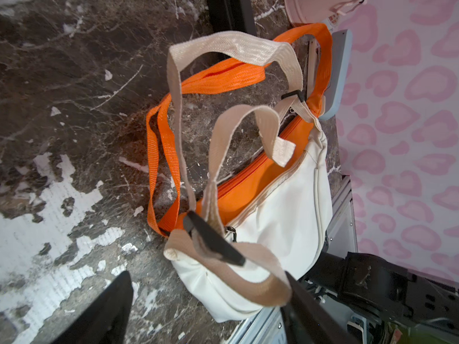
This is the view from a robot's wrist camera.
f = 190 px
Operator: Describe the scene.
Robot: A white bag with a cream strap lies against an orange bag or pouch with orange straps on a dark, worn surface with pale patches. Pink material with a heart pattern is on the right. Dark gripper parts show at the bottom of the view.
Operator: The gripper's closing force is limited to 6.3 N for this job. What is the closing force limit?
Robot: 6.3 N
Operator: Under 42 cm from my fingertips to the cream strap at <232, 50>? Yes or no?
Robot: yes
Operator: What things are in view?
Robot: White bag, orange bag, straps, heart-patterned material, black gripper parts, dark worn surface
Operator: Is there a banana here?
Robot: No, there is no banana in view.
